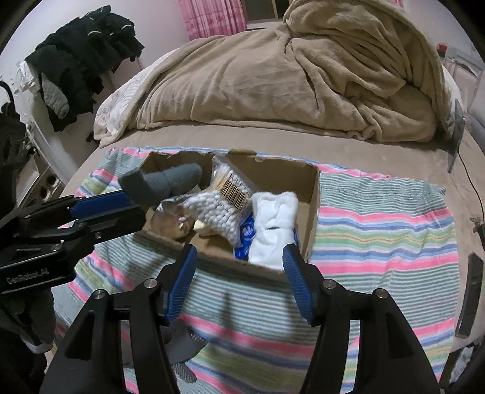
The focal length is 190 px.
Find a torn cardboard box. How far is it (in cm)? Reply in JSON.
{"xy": [314, 212], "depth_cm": 16.8}
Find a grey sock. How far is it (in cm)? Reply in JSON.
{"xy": [164, 182], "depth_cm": 21.8}
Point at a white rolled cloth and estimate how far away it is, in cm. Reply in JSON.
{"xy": [273, 224], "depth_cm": 17.6}
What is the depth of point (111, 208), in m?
0.14
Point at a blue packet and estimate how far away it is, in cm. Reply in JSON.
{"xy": [247, 236], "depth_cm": 19.9}
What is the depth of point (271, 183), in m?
0.24
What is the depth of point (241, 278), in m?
0.20
